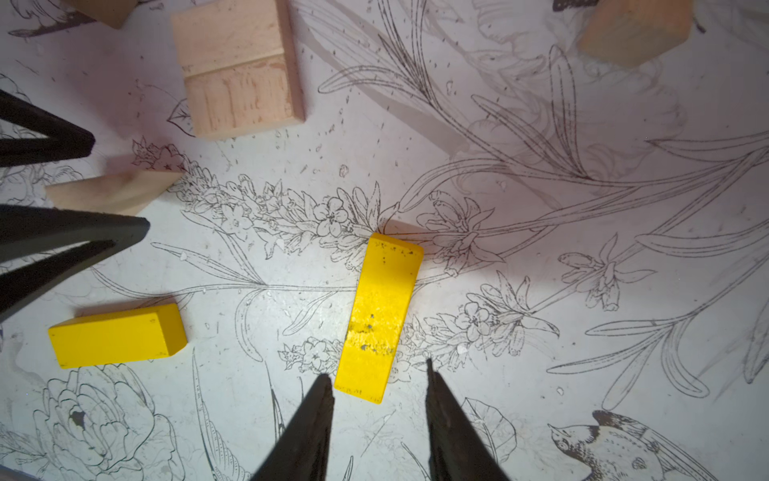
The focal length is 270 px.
Q: How broad is the yellow wooden bar at 393,257? [millimetres]
A: 29
Q: Could you tell me how long the yellow wooden bar at 393,257 is in the real world? [millimetres]
A: 91
